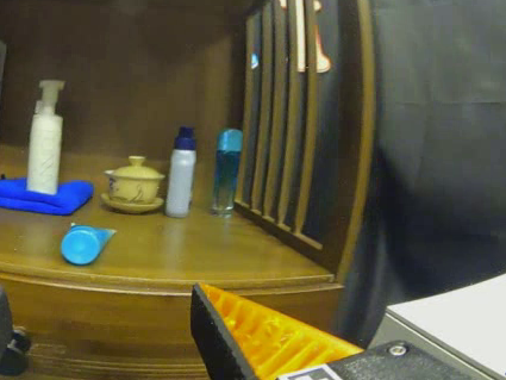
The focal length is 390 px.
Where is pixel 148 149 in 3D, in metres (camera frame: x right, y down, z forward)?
(-0.168, -0.074, 0.610)

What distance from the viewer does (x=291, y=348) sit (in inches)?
4.38

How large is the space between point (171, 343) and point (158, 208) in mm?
298

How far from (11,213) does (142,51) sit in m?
0.368

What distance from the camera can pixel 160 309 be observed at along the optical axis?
28.8 centimetres

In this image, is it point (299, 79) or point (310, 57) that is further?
point (299, 79)

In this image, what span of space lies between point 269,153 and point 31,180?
33.1 centimetres

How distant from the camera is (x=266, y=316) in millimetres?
132

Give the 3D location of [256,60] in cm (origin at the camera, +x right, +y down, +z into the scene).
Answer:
(1.5, -23.3, 60.0)

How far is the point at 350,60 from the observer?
0.313 metres

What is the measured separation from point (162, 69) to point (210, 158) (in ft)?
0.605

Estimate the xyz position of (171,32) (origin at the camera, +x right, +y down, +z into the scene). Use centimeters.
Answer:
(-12.2, -29.8, 59.0)

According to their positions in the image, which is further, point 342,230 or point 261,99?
point 261,99

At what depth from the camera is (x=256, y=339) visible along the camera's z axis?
11.8cm

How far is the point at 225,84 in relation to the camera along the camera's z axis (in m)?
0.633

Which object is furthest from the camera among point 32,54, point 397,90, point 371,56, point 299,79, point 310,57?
point 397,90

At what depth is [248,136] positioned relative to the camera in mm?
602

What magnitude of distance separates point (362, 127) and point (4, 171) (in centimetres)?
53.8

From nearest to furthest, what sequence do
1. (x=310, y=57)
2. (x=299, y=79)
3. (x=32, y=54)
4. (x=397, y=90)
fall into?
1. (x=310, y=57)
2. (x=299, y=79)
3. (x=32, y=54)
4. (x=397, y=90)

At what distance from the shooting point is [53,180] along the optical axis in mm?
486

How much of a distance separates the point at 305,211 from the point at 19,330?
0.303 m

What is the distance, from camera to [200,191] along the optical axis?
2.113 feet

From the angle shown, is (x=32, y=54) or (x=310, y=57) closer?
(x=310, y=57)
